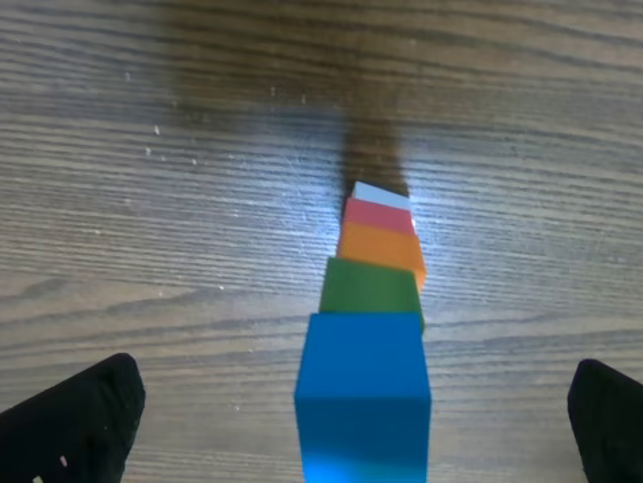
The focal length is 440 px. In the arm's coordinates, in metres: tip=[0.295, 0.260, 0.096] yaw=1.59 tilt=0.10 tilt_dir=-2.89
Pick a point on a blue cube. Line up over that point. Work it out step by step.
Blue cube: pixel (347, 456)
Where the gripper would land: (354, 380)
Error right in the picture ≈ -0.001 m
Error up in the picture ≈ -0.007 m
Picture right, in the arm's axes = (cos(yaw), sin(yaw)) = (cos(1.59), sin(1.59)) = (-0.019, 1.000)
Picture up, in the arm's axes = (-sin(yaw), cos(yaw)) = (-1.000, -0.019)
Move = error right × picture right + error up × picture up = -0.001 × (-0.019, 1.000) + (-0.007) × (-1.000, -0.019) = (0.007, -0.001) m
New position = tip + move = (0.295, 0.260) + (0.007, -0.001) = (0.302, 0.259) m
Length of the move = √(0.007² + (-0.001)²) = 0.007 m
Lined up before moving (within 0.02 m)? 0.007 < 0.02, so yes
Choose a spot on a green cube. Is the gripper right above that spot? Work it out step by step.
Green cube: pixel (365, 287)
Where the gripper would land: (354, 380)
Error right in the picture ≈ 0.001 m
Error up in the picture ≈ 0.010 m
Picture right, in the arm's axes = (cos(yaw), sin(yaw)) = (cos(1.59), sin(1.59)) = (-0.019, 1.000)
Picture up, in the arm's axes = (-sin(yaw), cos(yaw)) = (-1.000, -0.019)
Move = error right × picture right + error up × picture up = 0.001 × (-0.019, 1.000) + 0.010 × (-1.000, -0.019) = (-0.010, 0.001) m
New position = tip + move = (0.295, 0.260) + (-0.010, 0.001) = (0.285, 0.261) m
Length of the move = √((-0.010)² + 0.001²) = 0.010 m
Lined up (within 0.02 m)? 0.010 < 0.02, so yes
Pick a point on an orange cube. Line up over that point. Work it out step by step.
Orange cube: pixel (374, 246)
Where the gripper would land: (354, 380)
Error right in the picture ≈ 0.004 m
Error up in the picture ≈ 0.014 m
Picture right, in the arm's axes = (cos(yaw), sin(yaw)) = (cos(1.59), sin(1.59)) = (-0.019, 1.000)
Picture up, in the arm's axes = (-sin(yaw), cos(yaw)) = (-1.000, -0.019)
Move = error right × picture right + error up × picture up = 0.004 × (-0.019, 1.000) + 0.014 × (-1.000, -0.019) = (-0.014, 0.004) m
New position = tip + move = (0.295, 0.260) + (-0.014, 0.004) = (0.281, 0.264) m
Length of the move = √((-0.014)² + 0.004²) = 0.015 m
Lined up before moving (within 0.02 m)? 0.015 < 0.02, so yes
